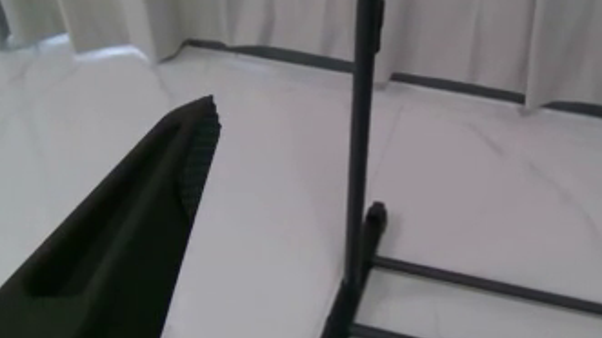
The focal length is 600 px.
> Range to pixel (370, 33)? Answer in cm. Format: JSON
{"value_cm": 62.5}
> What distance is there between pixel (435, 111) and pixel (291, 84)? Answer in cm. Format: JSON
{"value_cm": 35.9}
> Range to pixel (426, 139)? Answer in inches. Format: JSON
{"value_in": 51.0}
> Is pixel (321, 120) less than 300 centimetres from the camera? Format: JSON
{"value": true}
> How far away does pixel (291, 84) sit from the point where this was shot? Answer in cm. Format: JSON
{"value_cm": 147.2}
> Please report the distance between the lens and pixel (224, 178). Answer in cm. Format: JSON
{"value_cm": 120.1}
